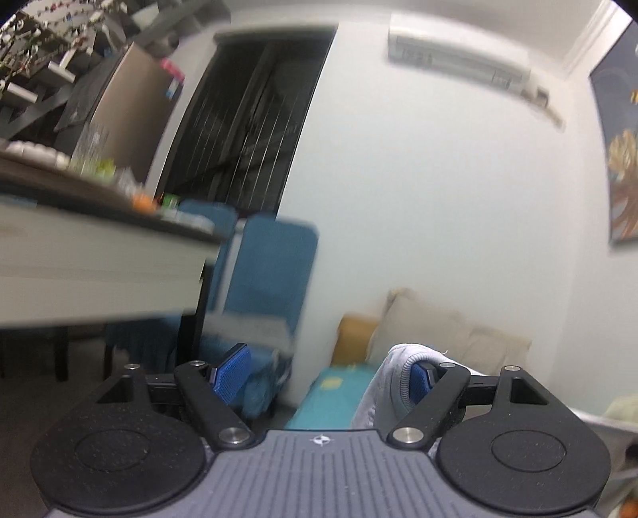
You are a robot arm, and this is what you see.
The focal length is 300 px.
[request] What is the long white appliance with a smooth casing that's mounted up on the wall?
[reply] An air conditioner
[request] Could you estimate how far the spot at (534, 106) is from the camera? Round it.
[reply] 46 inches
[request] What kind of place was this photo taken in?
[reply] It was taken indoors, in a home's living and dining area with white walls.
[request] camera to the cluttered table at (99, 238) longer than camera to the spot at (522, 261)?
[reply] no
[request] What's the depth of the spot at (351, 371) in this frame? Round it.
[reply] 42 inches
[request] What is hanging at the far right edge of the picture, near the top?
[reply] A painting
